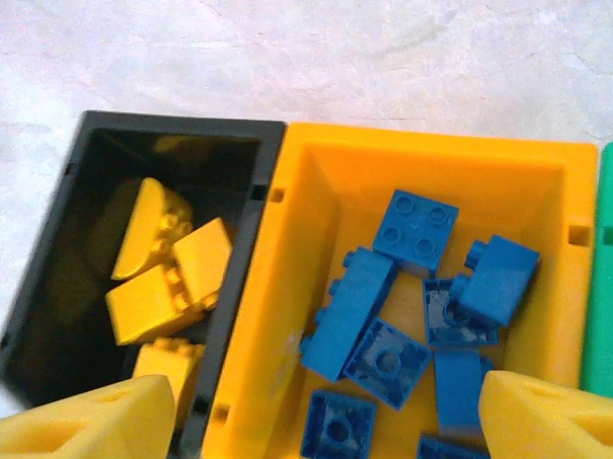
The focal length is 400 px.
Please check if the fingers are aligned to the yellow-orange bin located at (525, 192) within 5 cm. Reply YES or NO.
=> NO
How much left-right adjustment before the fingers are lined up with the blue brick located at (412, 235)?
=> 4.1 cm to the right
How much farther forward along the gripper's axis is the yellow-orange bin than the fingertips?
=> 8.7 cm
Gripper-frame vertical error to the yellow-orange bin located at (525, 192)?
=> 2.0 cm up
